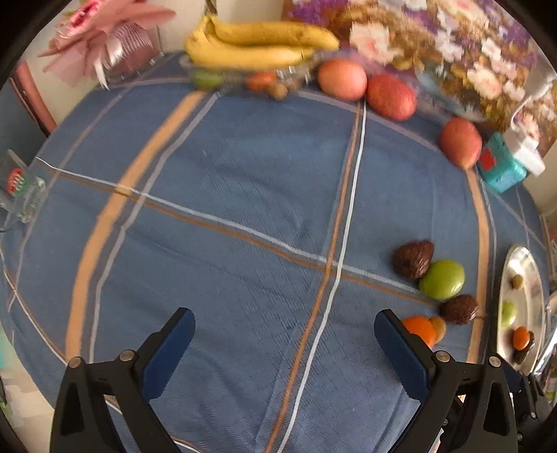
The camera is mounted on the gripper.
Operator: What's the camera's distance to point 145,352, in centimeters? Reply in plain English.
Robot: Point 145,352 appears at a camera distance of 6.0 centimeters.
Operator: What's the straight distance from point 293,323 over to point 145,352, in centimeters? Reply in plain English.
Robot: The distance separating point 293,323 and point 145,352 is roughly 11.1 centimeters.
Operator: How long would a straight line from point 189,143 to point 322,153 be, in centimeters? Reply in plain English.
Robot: The distance from point 189,143 to point 322,153 is 14.3 centimeters.
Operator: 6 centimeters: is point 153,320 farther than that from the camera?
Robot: Yes
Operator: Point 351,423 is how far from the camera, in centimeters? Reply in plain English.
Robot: Point 351,423 appears at a camera distance of 11.4 centimeters.
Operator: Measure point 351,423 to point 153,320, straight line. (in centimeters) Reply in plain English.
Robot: The 3D distance between point 351,423 and point 153,320 comes to 18.5 centimeters.
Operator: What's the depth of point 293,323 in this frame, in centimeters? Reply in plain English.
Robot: Judging by eye, point 293,323 is 14.9 centimeters from the camera.
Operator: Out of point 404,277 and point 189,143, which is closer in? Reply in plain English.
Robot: Of point 189,143 and point 404,277, the one nearer the lens is point 404,277.
